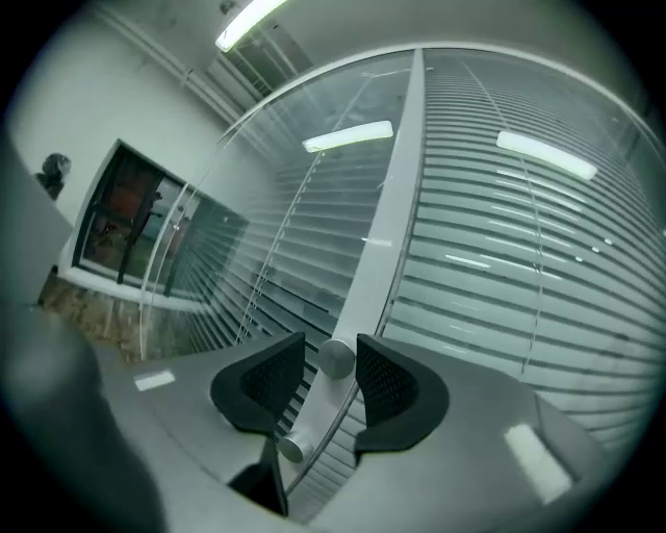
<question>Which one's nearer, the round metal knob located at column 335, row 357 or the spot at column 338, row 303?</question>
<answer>the round metal knob located at column 335, row 357</answer>
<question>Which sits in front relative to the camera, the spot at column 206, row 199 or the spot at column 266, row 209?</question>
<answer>the spot at column 266, row 209</answer>
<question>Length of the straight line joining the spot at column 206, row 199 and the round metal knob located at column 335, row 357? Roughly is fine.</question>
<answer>78 cm</answer>
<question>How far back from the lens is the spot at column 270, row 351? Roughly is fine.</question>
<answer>7 cm</answer>
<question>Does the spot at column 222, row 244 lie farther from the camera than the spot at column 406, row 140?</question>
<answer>yep</answer>
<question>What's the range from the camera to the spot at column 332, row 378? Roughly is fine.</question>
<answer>11 cm</answer>
